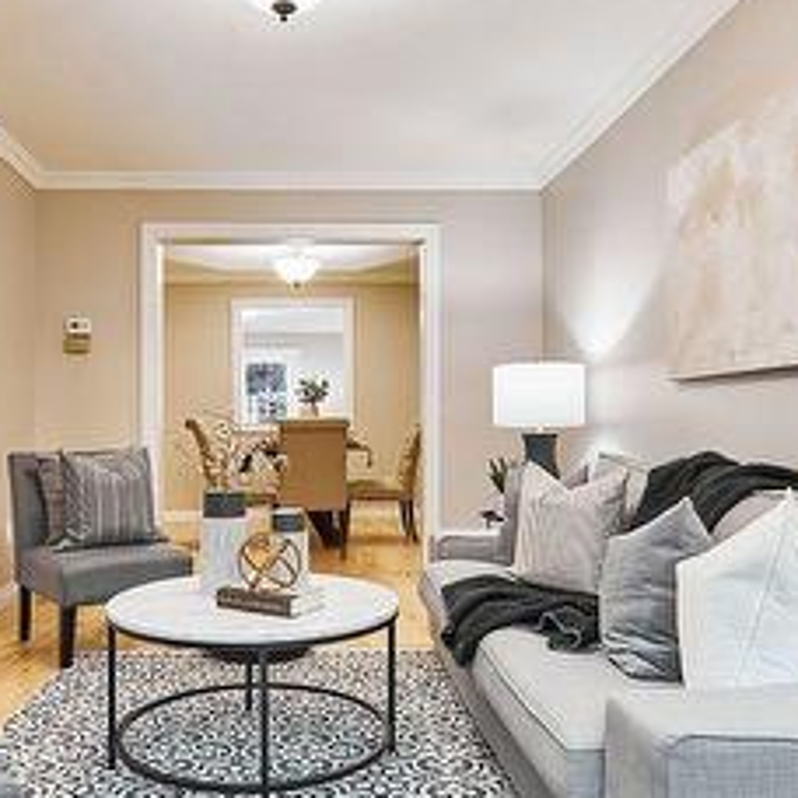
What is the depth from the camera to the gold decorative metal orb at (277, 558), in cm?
260.7
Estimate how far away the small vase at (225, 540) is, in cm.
269.5
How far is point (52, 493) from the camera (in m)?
3.951
